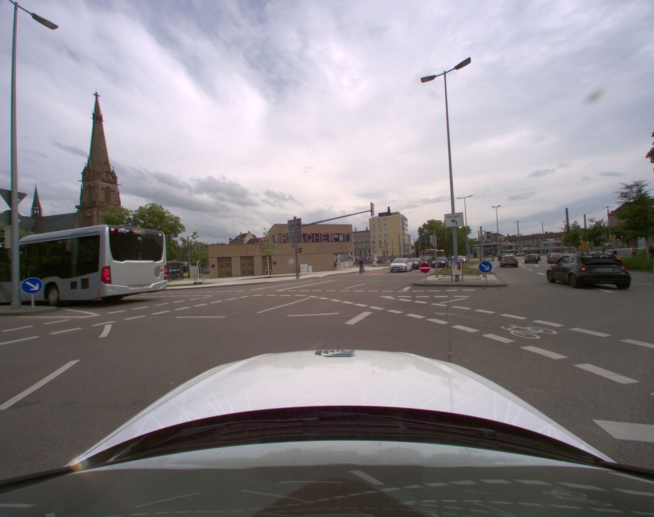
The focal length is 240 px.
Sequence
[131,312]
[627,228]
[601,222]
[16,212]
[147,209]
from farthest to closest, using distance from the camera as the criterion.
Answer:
1. [147,209]
2. [601,222]
3. [627,228]
4. [16,212]
5. [131,312]

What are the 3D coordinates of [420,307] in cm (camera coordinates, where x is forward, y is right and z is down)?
(734, 268, 150)

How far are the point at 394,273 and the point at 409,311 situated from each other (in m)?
20.5

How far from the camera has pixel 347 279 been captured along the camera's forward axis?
1981cm

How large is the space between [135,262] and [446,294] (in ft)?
41.8

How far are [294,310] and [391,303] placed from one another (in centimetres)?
330

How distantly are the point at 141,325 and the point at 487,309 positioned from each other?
928 cm

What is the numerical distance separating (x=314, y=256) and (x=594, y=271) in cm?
3184

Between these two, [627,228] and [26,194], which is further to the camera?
[627,228]

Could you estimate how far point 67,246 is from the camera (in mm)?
11192

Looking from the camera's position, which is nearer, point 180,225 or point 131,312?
point 131,312

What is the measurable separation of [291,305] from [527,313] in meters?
6.81

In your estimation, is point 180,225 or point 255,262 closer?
point 255,262

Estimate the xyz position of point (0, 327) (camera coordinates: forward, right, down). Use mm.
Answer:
(6637, -8982, 1889)

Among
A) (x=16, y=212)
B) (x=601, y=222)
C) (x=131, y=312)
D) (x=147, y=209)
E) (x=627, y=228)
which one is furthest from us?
(x=147, y=209)

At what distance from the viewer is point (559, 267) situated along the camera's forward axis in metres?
12.0

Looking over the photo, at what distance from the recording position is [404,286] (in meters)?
13.6

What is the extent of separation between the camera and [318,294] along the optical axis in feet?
36.0

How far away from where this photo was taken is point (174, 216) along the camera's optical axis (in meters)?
72.5

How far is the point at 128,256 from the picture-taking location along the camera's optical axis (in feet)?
32.2

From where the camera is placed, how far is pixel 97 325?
6.36 meters

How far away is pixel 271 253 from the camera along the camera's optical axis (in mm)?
29717

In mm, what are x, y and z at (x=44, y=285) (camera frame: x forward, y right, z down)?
(9206, -10819, 1052)
